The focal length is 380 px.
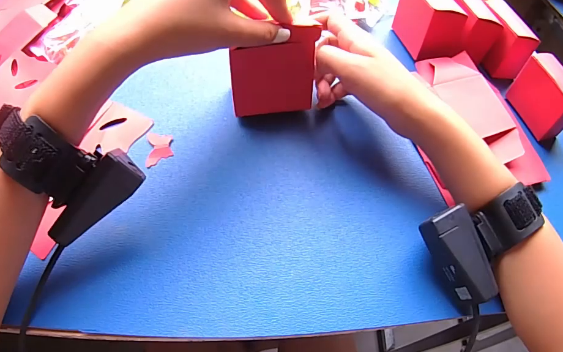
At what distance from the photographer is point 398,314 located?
0.794ft

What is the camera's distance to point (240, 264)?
0.254 m

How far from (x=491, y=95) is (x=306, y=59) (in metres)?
0.192

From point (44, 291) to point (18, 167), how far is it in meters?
0.113

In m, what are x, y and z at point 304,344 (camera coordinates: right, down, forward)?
(0.037, 0.250, 0.526)

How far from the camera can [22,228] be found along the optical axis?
0.187 metres

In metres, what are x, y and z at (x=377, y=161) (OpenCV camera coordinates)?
(0.080, -0.013, 0.312)

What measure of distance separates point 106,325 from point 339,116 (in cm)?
25.5

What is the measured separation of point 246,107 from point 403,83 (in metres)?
0.130

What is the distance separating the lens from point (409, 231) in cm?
27.7

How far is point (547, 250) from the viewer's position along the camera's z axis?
0.213 m

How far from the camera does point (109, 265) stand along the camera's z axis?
0.244 m

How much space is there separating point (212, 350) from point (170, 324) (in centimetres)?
36.2

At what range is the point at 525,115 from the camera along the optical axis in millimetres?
350

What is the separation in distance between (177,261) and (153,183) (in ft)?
0.224

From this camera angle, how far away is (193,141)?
30.8cm

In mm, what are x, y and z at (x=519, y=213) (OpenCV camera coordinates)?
(163, 20, 220)

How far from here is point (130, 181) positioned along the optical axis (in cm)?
22.0
